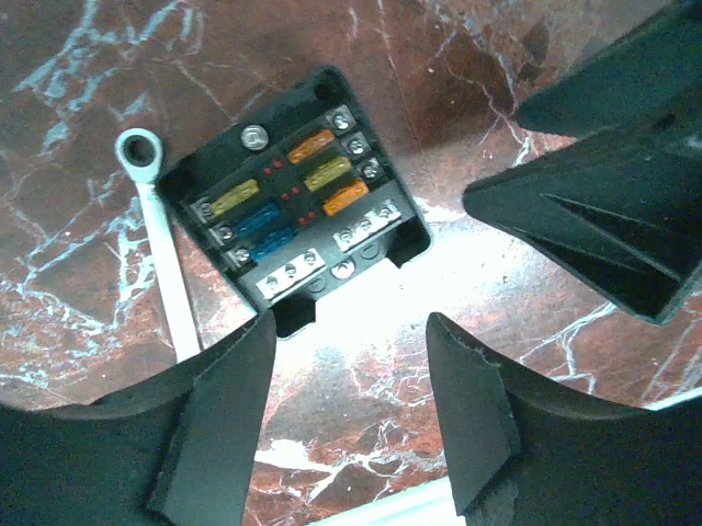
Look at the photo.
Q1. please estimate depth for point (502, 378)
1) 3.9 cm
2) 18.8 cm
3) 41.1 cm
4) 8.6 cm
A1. 4) 8.6 cm

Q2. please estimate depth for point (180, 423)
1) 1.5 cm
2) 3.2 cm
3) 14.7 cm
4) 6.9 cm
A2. 4) 6.9 cm

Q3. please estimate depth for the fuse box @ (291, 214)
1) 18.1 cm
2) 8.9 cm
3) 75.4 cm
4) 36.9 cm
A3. 1) 18.1 cm

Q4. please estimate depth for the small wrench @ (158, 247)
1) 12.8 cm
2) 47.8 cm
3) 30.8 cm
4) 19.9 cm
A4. 4) 19.9 cm

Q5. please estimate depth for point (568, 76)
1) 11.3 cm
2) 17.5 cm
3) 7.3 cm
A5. 2) 17.5 cm

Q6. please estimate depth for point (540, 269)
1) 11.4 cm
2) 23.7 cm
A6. 2) 23.7 cm

